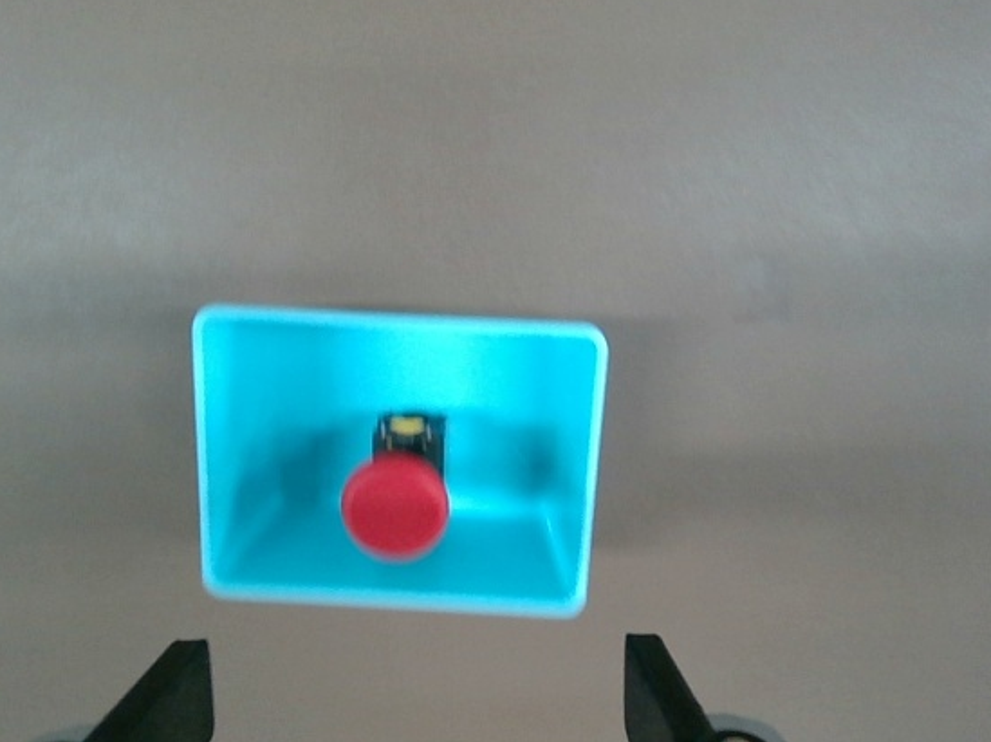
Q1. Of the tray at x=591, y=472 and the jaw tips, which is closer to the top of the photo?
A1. The tray at x=591, y=472

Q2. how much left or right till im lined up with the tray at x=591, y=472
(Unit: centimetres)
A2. Right 5.5 centimetres

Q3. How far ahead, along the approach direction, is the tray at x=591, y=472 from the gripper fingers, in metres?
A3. 0.090 metres

